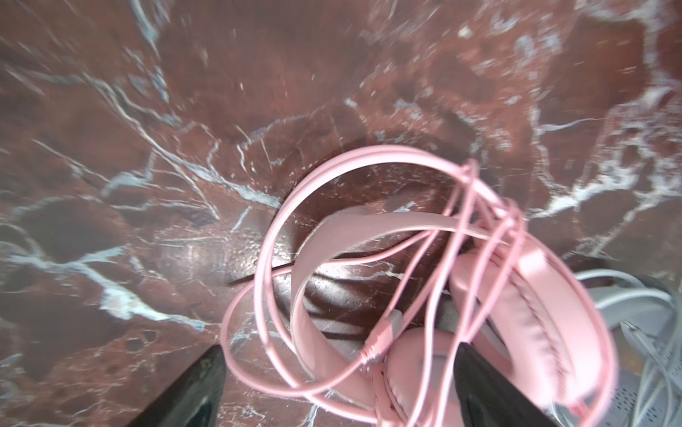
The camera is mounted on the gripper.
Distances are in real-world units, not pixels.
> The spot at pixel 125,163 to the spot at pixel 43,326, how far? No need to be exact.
12 cm.
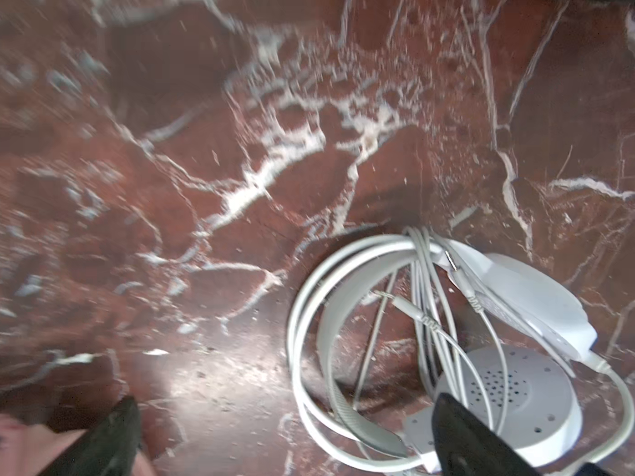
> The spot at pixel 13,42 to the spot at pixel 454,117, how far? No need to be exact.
33 cm.
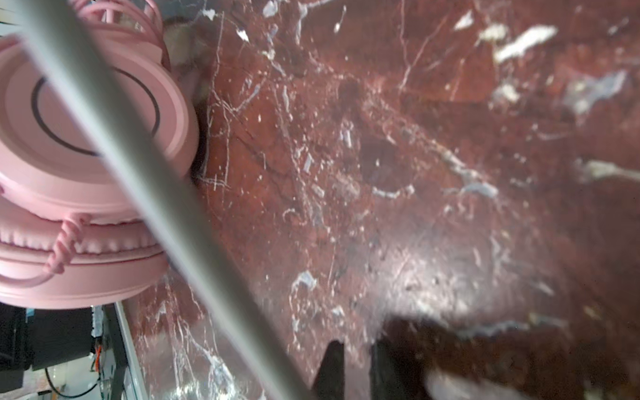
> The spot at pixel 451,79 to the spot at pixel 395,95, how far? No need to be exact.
2 cm.
